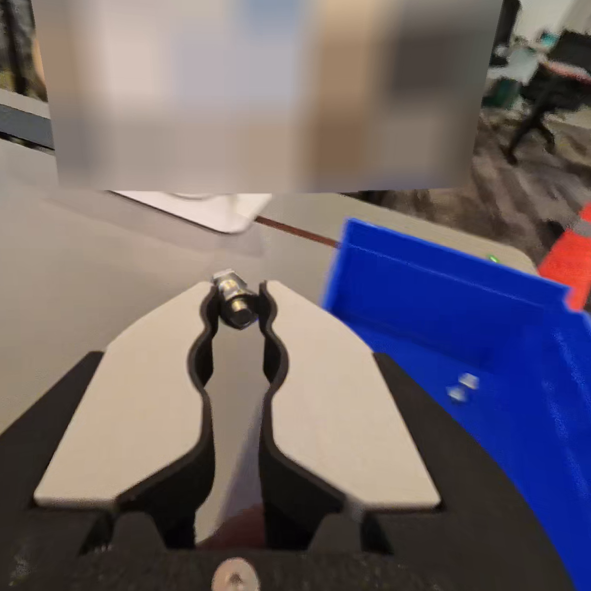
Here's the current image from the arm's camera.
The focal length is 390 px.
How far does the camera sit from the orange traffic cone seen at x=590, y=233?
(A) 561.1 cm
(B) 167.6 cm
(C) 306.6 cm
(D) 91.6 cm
(B) 167.6 cm
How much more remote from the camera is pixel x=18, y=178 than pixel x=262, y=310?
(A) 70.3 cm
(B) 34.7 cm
(B) 34.7 cm
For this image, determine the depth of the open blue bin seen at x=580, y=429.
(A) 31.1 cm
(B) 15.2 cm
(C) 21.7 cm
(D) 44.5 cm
(A) 31.1 cm
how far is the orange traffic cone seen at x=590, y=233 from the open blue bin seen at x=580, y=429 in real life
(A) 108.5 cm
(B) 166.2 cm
(B) 166.2 cm
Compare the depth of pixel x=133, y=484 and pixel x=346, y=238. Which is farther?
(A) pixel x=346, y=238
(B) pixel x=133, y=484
(A) pixel x=346, y=238
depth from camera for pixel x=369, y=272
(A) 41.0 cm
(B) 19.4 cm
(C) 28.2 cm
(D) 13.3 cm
(A) 41.0 cm
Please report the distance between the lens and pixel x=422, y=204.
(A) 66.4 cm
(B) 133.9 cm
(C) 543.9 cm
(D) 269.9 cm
(D) 269.9 cm
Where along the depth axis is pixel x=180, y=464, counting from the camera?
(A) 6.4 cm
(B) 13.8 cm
(A) 6.4 cm
